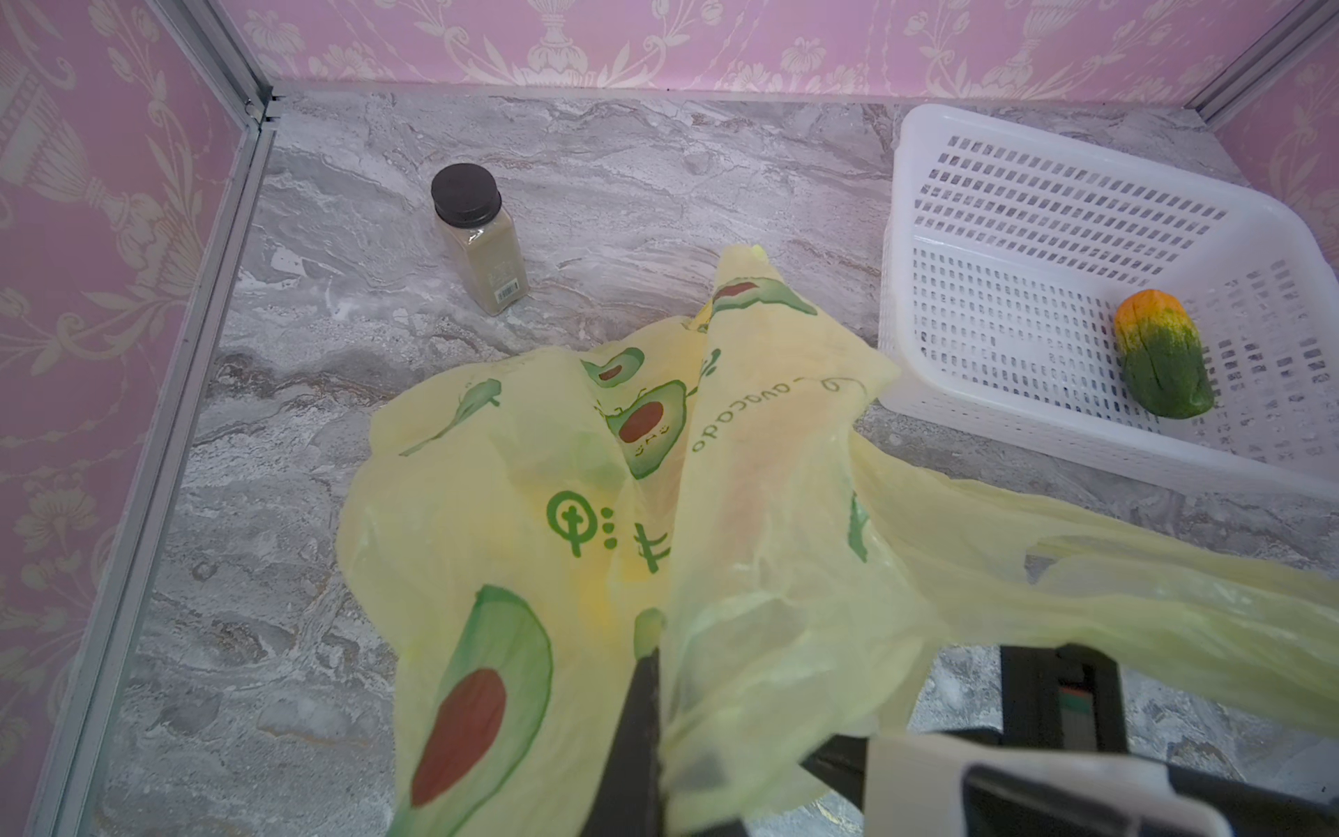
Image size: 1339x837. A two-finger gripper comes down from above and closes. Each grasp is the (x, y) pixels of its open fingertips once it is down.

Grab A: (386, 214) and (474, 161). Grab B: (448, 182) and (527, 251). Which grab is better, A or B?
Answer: B

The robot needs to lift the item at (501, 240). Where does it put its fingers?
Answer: [[425, 237], [523, 211]]

